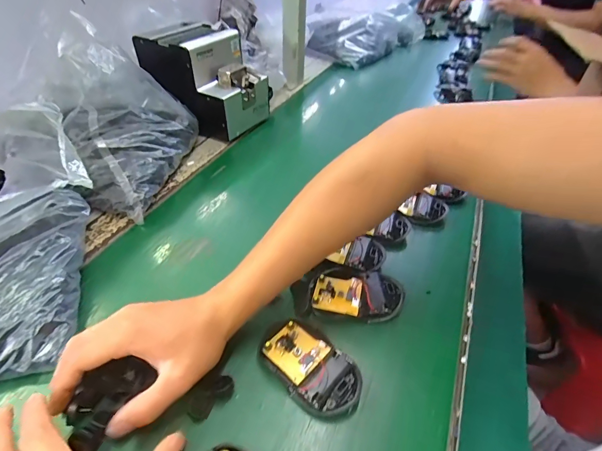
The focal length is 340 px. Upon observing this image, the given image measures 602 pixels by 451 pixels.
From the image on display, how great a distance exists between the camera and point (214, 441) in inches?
10.35

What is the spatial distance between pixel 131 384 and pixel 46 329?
0.316 feet

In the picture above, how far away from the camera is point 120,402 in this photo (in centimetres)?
27.3

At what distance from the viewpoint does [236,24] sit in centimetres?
86.5

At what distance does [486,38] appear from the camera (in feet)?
4.306

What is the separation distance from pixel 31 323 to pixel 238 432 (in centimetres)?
20.2

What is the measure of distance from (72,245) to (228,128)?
0.305 meters

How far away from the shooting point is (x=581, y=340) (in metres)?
0.674

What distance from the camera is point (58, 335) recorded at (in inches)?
11.84

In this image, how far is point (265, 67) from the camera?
0.796 meters

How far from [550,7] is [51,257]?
189.1 cm

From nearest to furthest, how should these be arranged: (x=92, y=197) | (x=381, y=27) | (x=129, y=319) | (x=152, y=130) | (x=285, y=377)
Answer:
(x=129, y=319)
(x=285, y=377)
(x=92, y=197)
(x=152, y=130)
(x=381, y=27)

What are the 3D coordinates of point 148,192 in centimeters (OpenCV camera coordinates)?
(-20.0, -4.3, 44.5)

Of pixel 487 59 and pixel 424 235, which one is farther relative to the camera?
pixel 487 59

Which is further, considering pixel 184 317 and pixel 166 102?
pixel 166 102

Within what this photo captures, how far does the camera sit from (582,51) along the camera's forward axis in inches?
39.71

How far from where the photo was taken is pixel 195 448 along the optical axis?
0.259m

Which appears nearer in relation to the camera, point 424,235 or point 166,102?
point 424,235

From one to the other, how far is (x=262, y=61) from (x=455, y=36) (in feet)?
2.650

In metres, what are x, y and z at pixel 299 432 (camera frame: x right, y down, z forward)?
(-0.001, 0.165, 0.270)

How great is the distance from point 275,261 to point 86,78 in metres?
0.354

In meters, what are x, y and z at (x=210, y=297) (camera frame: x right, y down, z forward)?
(-0.077, 0.061, 0.286)

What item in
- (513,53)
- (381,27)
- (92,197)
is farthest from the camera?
(381,27)
